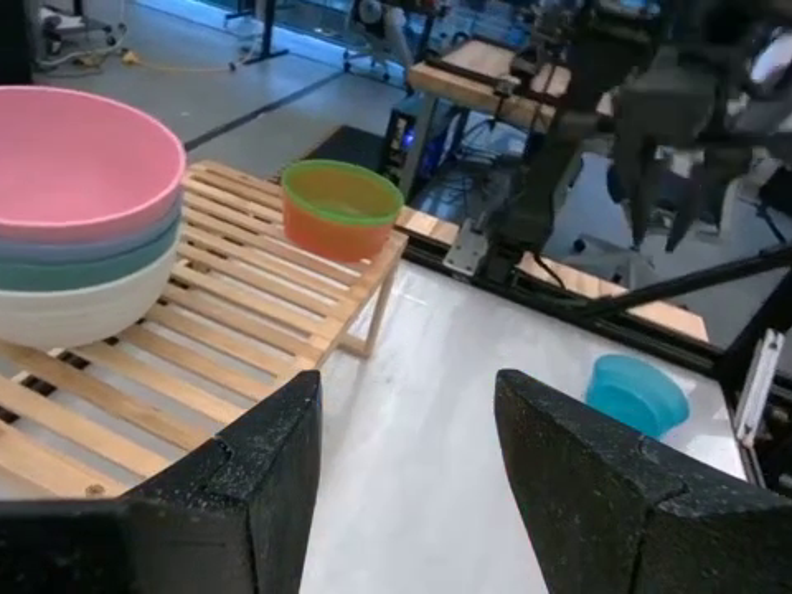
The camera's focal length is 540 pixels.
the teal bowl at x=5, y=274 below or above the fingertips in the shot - above
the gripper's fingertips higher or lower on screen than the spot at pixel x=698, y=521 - higher
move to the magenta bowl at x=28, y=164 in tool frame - 8.8 in to the left, 0.9 in up, 9.9 in forward
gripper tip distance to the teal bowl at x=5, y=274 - 9.8 in
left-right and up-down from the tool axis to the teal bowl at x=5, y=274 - 7.5 in to the left, 0.9 in down
